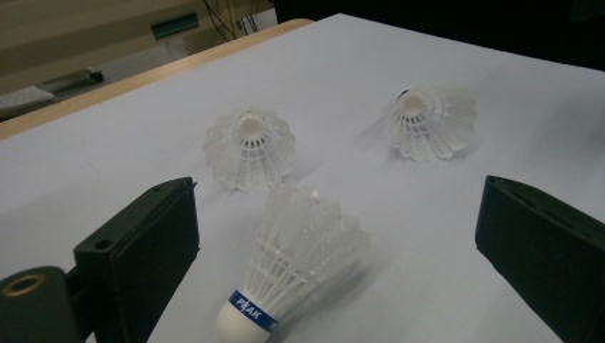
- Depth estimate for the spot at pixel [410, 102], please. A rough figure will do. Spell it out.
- Twenty-seven centimetres
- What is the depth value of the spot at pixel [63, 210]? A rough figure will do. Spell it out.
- Twenty-three centimetres
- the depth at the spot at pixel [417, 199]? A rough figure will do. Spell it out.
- Twenty-one centimetres
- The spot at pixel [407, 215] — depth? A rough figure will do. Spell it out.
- Twenty centimetres
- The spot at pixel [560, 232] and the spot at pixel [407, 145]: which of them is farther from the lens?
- The spot at pixel [407, 145]
